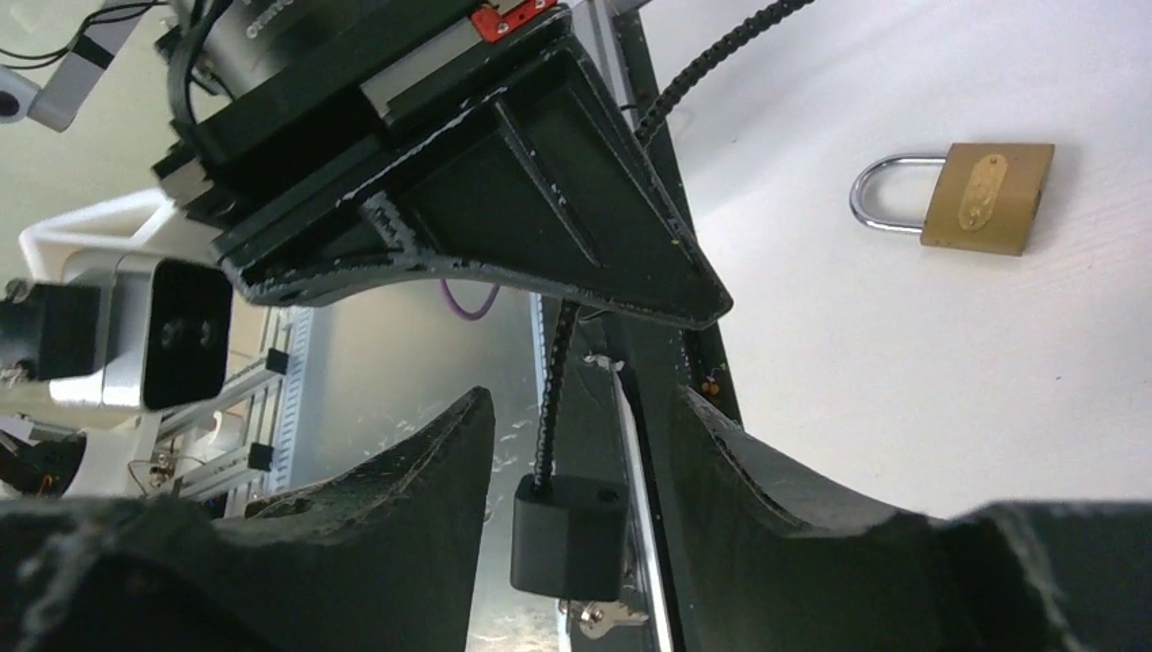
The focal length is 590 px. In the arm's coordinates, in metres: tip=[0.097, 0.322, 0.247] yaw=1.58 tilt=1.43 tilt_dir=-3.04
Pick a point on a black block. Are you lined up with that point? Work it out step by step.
Black block: at (569, 522)
Where the gripper would land, going straight down: (820, 533)
Error right in the picture ~ -0.014 m
Error up in the picture ~ -0.027 m
Picture right, in the arm's axes = (cos(yaw), sin(yaw)) = (cos(1.58), sin(1.58)) = (-0.009, 1.000)
Picture up, in the arm's axes = (-sin(yaw), cos(yaw)) = (-1.000, -0.009)
Move = error right * picture right + error up * picture up = -0.014 * (-0.009, 1.000) + (-0.027) * (-1.000, -0.009) = (0.027, -0.014) m
New position = tip + move = (0.097, 0.322) + (0.027, -0.014) = (0.124, 0.308) m
Length of the move = sqrt(0.027**2 + (-0.014)**2) = 0.030 m
Lined up (within 0.02 m)? 0.030 >= 0.02, so no
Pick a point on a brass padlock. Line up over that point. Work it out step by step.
Brass padlock: at (993, 175)
Where the gripper would land, going straight down: (820, 533)
Error right in the picture ~ 0.137 m
Error up in the picture ~ 0.176 m
Picture right, in the arm's axes = (cos(yaw), sin(yaw)) = (cos(1.58), sin(1.58)) = (-0.009, 1.000)
Picture up, in the arm's axes = (-sin(yaw), cos(yaw)) = (-1.000, -0.009)
Move = error right * picture right + error up * picture up = 0.137 * (-0.009, 1.000) + 0.176 * (-1.000, -0.009) = (-0.177, 0.135) m
New position = tip + move = (0.097, 0.322) + (-0.177, 0.135) = (-0.080, 0.457) m
Length of the move = sqrt((-0.177)**2 + 0.135**2) = 0.223 m
Lined up to begin with (within 0.02 m)? 0.223 >= 0.02, so no
